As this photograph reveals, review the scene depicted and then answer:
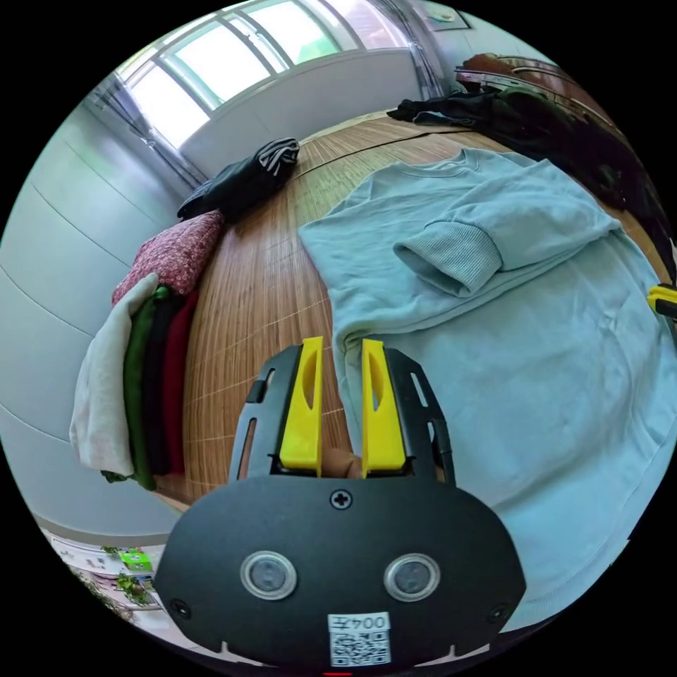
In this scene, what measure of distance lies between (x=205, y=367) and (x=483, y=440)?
519 millimetres

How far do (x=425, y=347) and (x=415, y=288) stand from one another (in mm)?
81

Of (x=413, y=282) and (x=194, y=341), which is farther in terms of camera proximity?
(x=194, y=341)

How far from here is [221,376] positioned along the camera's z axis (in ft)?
1.18

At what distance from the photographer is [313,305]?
1.095 ft

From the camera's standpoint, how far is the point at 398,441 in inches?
2.69

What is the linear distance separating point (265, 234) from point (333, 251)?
324 millimetres

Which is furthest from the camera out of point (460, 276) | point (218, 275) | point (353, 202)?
point (218, 275)

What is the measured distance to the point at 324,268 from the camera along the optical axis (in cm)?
30.5

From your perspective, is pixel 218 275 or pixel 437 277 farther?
pixel 218 275

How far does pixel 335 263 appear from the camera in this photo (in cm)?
30.5

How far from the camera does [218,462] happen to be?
0.941 ft

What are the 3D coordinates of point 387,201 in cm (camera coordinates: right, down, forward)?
(9.3, -29.5, 33.7)

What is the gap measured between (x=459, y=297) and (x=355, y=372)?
160 millimetres

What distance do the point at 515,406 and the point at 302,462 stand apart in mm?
232

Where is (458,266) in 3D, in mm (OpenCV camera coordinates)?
(137, -94, 201)

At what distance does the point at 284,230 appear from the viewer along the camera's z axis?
0.47 metres

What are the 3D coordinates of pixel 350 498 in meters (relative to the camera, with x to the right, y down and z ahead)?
(0.003, 0.044, 0.047)

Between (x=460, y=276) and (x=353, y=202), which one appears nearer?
(x=460, y=276)

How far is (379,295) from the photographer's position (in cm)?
25.2

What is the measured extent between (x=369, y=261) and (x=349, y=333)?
137 mm

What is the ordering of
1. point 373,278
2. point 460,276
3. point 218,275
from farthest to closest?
1. point 218,275
2. point 373,278
3. point 460,276

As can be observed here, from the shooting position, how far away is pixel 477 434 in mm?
173
